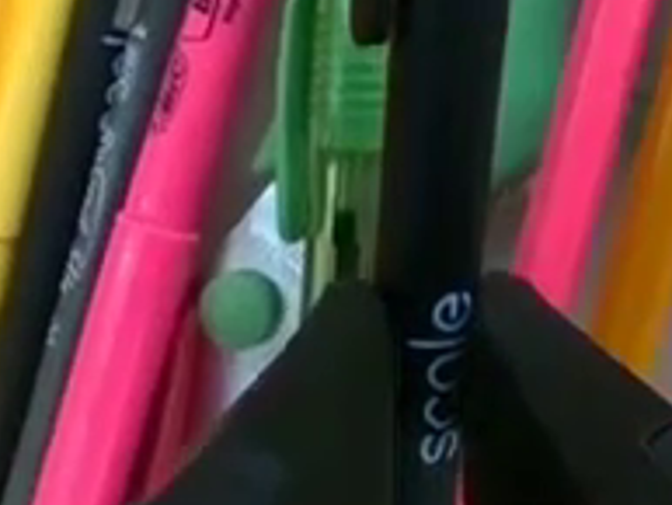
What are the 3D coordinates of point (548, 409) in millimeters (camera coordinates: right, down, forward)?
(14, 10, 76)

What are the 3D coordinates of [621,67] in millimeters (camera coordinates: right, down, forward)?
(30, -20, 120)

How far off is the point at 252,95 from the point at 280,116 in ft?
0.04

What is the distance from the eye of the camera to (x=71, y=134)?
15.4 centimetres

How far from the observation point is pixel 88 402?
0.475ft

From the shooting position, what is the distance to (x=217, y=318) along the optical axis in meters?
0.15

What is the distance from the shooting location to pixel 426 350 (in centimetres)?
9.7

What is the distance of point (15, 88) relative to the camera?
0.15 m

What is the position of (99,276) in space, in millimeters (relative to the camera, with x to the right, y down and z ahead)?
(-32, 3, 153)

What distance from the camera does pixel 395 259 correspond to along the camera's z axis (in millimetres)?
96

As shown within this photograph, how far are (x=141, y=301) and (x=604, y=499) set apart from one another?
0.09m

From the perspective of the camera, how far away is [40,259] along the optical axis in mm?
157

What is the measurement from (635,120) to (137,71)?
66mm

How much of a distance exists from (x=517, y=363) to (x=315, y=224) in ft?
0.18

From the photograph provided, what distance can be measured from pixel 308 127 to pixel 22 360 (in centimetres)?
5.6

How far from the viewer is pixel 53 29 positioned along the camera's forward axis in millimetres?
155

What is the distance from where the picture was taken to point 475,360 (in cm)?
9.0
